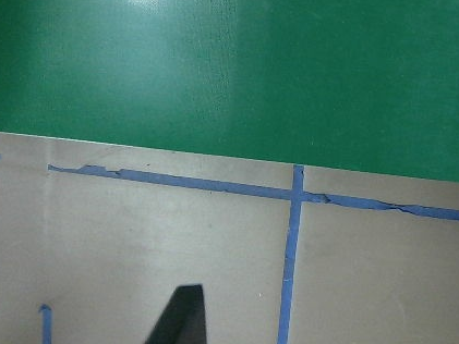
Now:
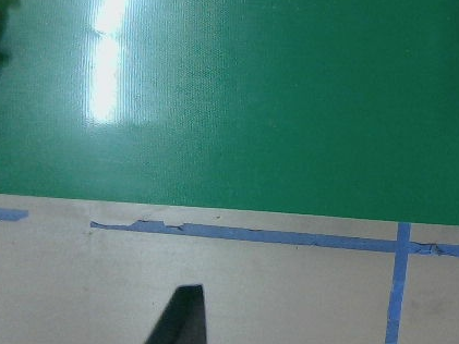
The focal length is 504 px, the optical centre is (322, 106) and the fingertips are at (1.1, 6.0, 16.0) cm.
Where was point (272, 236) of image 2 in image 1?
[190, 182]
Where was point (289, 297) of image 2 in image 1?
[204, 235]
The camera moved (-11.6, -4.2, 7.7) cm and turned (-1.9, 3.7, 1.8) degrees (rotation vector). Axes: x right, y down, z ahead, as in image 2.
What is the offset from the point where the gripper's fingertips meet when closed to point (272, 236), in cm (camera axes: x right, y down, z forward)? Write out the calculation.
Match in image 1: (190, 182)
Lens distortion: small
Corrected for the turn = (190, 182) rotated by (1.9, -3.7, -1.8) degrees = (158, 171)
Disparity in x = 158 − 272 = -114 px
Pixels from centre = 158 − 322 = -164 px
Depth = (focal length × move right − pixels from centre × move ahead) ÷ disparity = (504 × (-11.6) − (-164) × 7.7) ÷ (-114) = (-5846.4 − (-1262.8)) ÷ (-114) = -4583.6 ÷ (-114) = 40.2 cm
Right of the camera = (x − centre x) × depth ÷ focal length = (272 − 322) × 40.2 ÷ 504 = -4.0 cm
Down from the camera = (y − centre y) × depth ÷ focal length = (236 − 106) × 40.2 ÷ 504 = 10.4 cm
Offset = (right, down, depth) − fingertips = (-4.0, 10.4, 40.2) − (1.1, 6.0, 16.0) = (-5.1, 4.4, 24.2) cm
Is that point where the fingertips would close? no
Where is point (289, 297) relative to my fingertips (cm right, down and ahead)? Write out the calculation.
Match in image 1: (204, 235)
Lens distortion: small
Corrected for the turn = (204, 235) rotated by (1.9, -3.7, -1.8) degrees = (174, 224)
Disparity in x = 174 − 289 = -115 px
Pixels from centre = 174 − 322 = -148 px
Depth = (focal length × move right − pixels from centre × move ahead) ÷ disparity = (504 × (-11.6) − (-148) × 7.7) ÷ (-115) = (-5846.4 − (-1139.6)) ÷ (-115) = -4706.8 ÷ (-115) = 40.9 cm
Right of the camera = (x − centre x) × depth ÷ focal length = (289 − 322) × 40.9 ÷ 504 = -2.7 cm
Down from the camera = (y − centre y) × depth ÷ focal length = (297 − 106) × 40.9 ÷ 504 = 15.5 cm
Offset = (right, down, depth) − fingertips = (-2.7, 15.5, 40.9) − (1.1, 6.0, 16.0) = (-3.8, 9.5, 24.9) cm
Is that point where the fingertips would close? no
